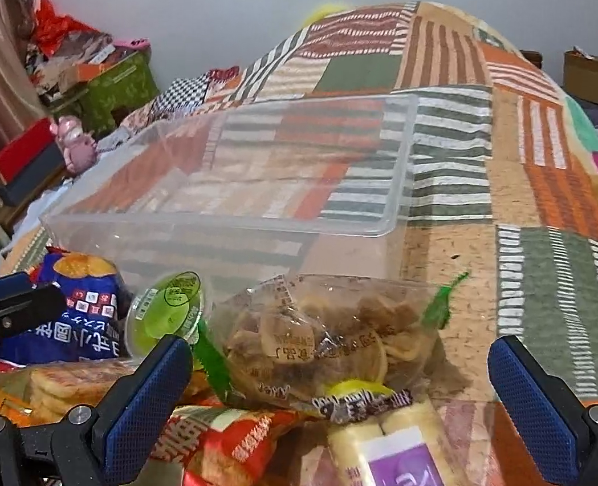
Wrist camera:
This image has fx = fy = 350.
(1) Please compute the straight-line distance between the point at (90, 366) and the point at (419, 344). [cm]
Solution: 13.7 cm
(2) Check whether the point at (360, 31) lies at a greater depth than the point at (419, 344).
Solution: Yes
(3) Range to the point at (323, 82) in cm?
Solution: 44.8 cm
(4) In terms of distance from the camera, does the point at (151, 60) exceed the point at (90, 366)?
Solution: Yes
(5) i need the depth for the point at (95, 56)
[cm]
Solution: 144.4 cm
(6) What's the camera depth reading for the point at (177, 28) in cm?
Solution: 146.4 cm
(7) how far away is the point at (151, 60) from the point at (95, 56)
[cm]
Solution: 32.7 cm
